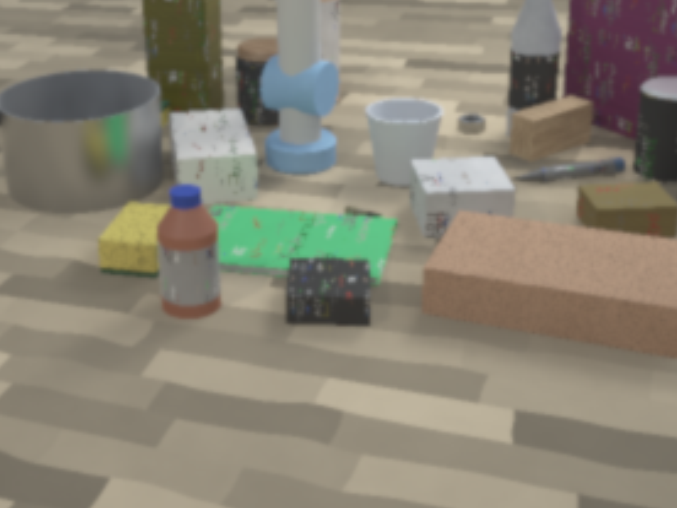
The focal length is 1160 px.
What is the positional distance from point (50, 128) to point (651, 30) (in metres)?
0.739

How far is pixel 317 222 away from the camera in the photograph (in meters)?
1.286

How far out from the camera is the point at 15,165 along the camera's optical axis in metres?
1.324

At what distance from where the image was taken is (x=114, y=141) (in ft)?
4.277

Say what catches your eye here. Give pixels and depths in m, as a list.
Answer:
- can (663, 128): 1.375 m
- box (329, 290): 1.097 m
- block (550, 128): 1.474 m

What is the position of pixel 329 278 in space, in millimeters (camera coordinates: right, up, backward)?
(-9, -23, -1120)

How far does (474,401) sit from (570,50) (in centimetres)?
73.4

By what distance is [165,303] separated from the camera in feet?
3.649

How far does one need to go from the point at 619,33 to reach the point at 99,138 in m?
0.673

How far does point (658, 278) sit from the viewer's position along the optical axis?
3.572 ft

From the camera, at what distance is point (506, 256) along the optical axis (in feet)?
3.693

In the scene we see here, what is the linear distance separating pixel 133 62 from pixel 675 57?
851 mm

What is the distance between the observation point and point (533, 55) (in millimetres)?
1482

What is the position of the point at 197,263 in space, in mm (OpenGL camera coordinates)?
(-132, -10, -1084)

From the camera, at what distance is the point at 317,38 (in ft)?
4.538
